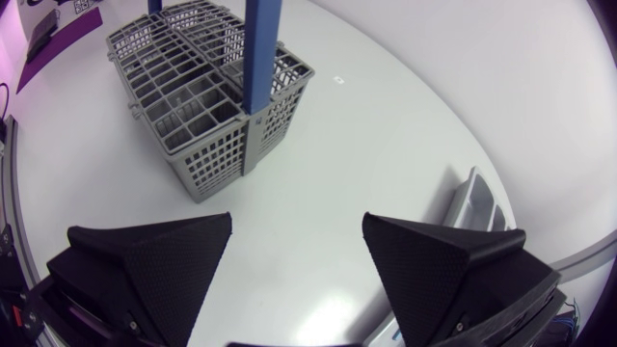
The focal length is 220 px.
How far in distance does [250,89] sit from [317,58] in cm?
32.1

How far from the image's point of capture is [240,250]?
21.5 centimetres

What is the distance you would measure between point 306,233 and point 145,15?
1.125 ft

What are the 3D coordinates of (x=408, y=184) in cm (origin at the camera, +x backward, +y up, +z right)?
(-31.6, -3.5, 17.2)

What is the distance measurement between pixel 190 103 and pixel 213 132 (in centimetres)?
3.1

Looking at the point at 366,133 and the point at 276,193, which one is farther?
the point at 366,133

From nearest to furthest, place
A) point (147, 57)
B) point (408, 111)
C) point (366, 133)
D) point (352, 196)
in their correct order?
point (147, 57), point (352, 196), point (366, 133), point (408, 111)

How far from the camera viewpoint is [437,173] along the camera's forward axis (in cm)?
34.9

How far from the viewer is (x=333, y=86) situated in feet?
1.219

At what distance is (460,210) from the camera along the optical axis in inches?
10.06

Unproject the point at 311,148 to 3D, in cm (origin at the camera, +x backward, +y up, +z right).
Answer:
(-29.8, 1.8, 1.7)

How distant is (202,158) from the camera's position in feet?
0.506

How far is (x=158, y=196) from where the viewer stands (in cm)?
21.3

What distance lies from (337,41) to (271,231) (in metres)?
0.446

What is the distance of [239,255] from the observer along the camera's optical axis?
0.693 feet

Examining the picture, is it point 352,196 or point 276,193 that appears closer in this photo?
point 276,193

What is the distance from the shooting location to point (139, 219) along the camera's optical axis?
0.194 m

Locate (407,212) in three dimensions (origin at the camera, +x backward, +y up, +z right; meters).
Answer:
(-0.292, -0.074, 0.160)

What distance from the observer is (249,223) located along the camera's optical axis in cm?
23.1

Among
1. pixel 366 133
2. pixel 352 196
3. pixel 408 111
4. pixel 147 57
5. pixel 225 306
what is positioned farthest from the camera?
pixel 408 111

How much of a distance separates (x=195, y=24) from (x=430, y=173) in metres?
0.420

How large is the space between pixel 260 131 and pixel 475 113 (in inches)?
23.20
